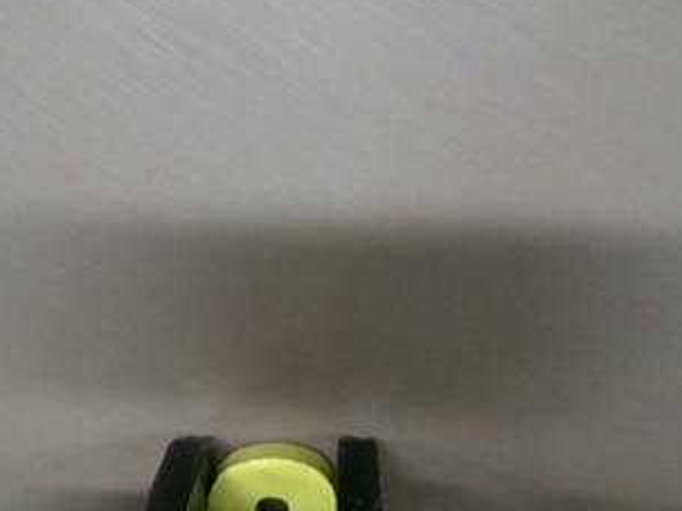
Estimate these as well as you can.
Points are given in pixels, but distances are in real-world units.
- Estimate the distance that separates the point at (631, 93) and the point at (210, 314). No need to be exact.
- The direct distance between the point at (631, 93) and the point at (210, 314) works out to 8 cm.
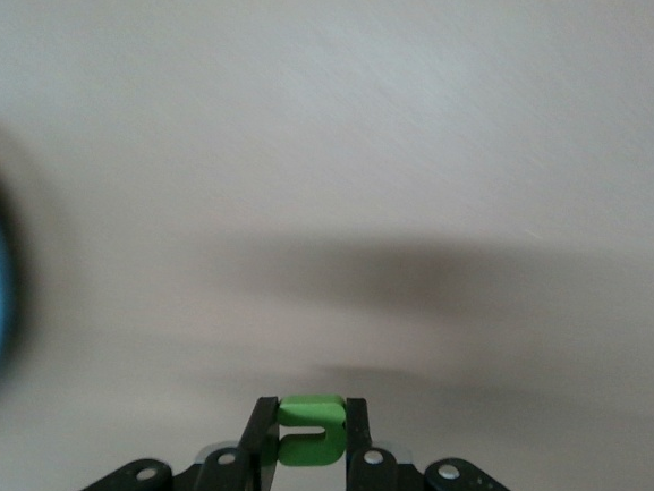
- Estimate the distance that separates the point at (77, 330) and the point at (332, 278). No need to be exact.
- The direct distance between the point at (77, 330) and the point at (332, 278) works out to 14 cm.
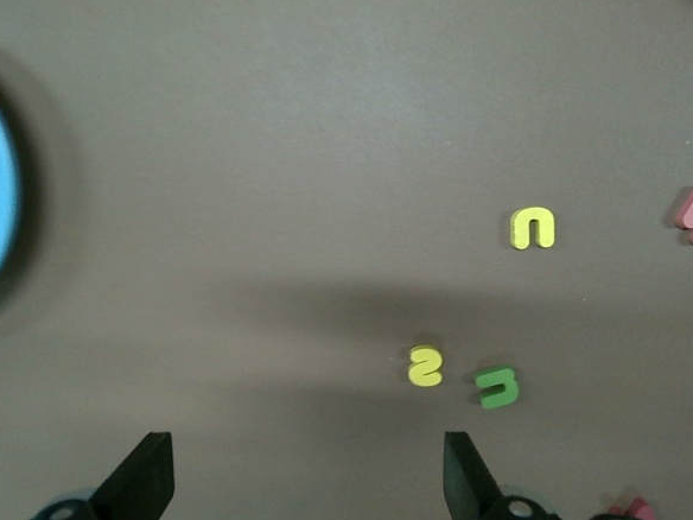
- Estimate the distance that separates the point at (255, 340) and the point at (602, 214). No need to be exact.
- The direct distance between the point at (255, 340) and the point at (602, 214) works out to 22 cm.
